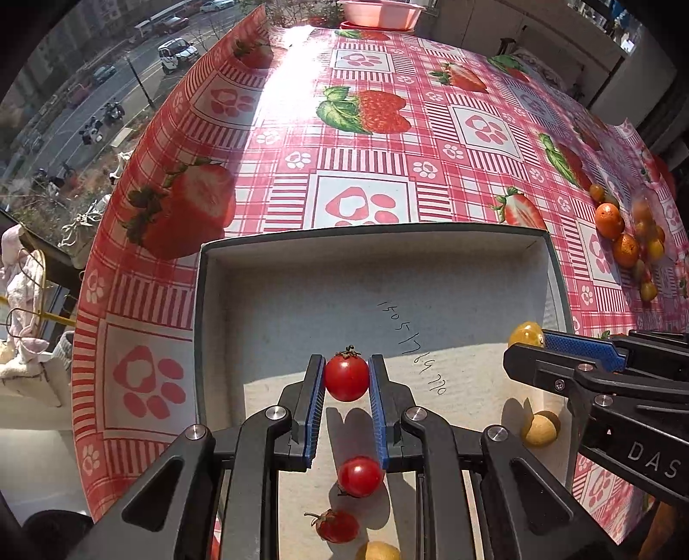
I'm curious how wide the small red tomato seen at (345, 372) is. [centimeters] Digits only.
2.0

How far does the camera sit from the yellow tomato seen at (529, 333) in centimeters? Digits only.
11.6

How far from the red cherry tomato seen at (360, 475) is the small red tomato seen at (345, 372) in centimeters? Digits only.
5.4

